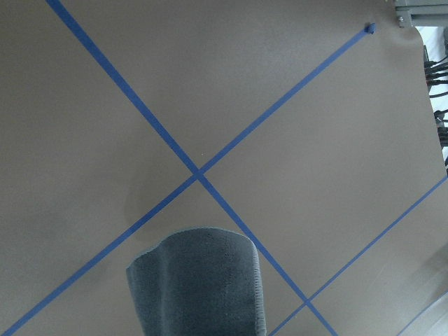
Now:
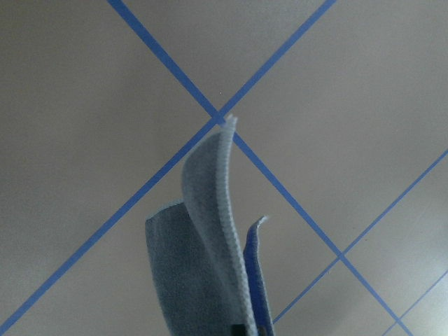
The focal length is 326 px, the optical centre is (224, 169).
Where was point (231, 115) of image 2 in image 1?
[210, 173]
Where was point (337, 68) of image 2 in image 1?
[306, 138]
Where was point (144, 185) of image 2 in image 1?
[128, 229]
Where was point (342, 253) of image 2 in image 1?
[308, 299]
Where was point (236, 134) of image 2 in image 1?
[214, 189]
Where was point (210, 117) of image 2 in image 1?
[192, 174]
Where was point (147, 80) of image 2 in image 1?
[139, 142]
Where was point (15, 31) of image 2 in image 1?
[32, 100]
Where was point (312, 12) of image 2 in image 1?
[285, 93]
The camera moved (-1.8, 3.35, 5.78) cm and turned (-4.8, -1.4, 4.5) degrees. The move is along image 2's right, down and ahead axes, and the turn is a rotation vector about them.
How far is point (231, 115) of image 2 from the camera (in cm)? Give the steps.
In image 1: (210, 173)
Lens distortion: small
Corrected for the turn = (210, 173) rotated by (4.8, 1.4, -4.5) degrees = (217, 146)
Parallax in y = 146 - 115 = 31 px
Pixels from centre = 146 - 169 = -23 px
Depth = (focal length * move down - pixels from centre * move ahead) / parallax = (326 * 3.35 - (-23) * 5.78) / 31 = (1092.1 - (-132.94)) / 31 = 1225.04 / 31 = 39.5 cm
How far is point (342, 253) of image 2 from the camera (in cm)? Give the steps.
In image 1: (308, 299)
Lens distortion: small
Corrected for the turn = (308, 299) rotated by (4.8, 1.4, -4.5) degrees = (323, 262)
Parallax in x = 323 - 342 = -19 px
Pixels from centre = 323 - 224 = 99 px
Depth = (focal length * move right - pixels from centre * move ahead) / parallax = (326 * (-1.8) - 99 * 5.78) / (-19) = (-586.8 - 572.22) / (-19) = -1159.02 / (-19) = 61.0 cm
